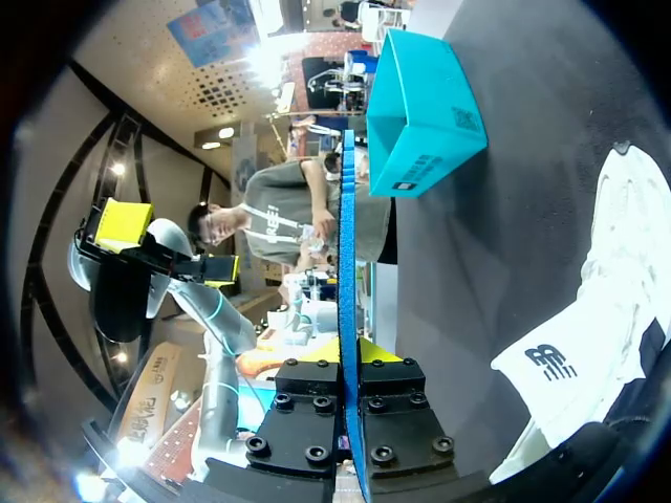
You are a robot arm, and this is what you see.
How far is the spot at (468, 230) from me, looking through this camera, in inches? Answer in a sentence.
The distance between the lens and the spot at (468, 230) is 14.3 in.

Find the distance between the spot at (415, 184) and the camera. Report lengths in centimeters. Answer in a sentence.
The distance between the lens and the spot at (415, 184) is 50.1 cm.

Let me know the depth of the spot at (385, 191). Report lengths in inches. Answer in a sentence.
The spot at (385, 191) sits 22.2 in from the camera.

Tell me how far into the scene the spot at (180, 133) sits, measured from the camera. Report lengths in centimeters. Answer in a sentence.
The distance from the camera to the spot at (180, 133) is 433.3 cm.

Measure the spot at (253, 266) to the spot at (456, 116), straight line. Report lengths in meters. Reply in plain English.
Straight-line distance, the spot at (253, 266) to the spot at (456, 116): 7.420 m.

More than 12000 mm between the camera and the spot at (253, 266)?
No.

